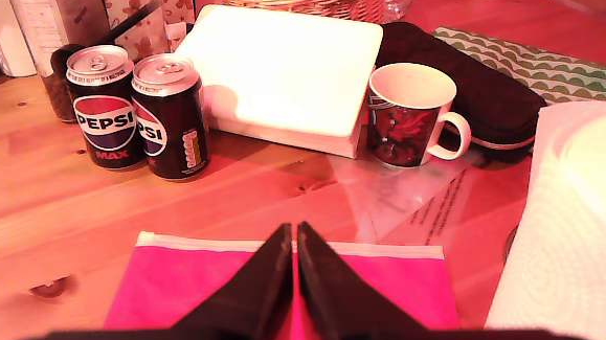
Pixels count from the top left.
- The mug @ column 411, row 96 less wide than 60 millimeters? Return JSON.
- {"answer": false}
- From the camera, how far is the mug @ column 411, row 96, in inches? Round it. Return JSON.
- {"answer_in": 19}
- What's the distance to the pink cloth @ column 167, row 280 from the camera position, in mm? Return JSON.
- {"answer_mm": 365}
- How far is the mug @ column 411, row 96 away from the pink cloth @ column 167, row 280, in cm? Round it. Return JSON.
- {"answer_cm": 29}
